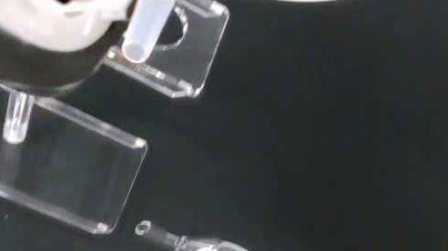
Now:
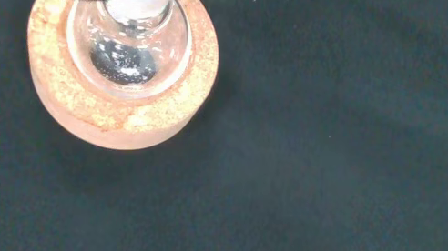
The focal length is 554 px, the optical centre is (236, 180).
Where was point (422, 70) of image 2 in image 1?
out of view
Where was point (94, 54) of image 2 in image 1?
out of view
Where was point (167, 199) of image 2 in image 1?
out of view
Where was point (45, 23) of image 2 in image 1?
out of view
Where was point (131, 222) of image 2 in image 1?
out of view
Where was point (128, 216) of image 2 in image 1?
out of view
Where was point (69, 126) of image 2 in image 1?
out of view
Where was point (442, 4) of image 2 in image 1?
out of view
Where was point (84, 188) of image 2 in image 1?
out of view
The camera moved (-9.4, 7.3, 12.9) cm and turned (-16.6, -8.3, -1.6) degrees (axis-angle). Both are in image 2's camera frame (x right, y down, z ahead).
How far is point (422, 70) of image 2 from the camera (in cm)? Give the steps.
Same point in image 1: out of view, so can't triangulate
Depth ~ 31.4 cm
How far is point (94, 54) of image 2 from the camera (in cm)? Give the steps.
Same point in image 1: out of view, so can't triangulate
Depth ~ 22.4 cm
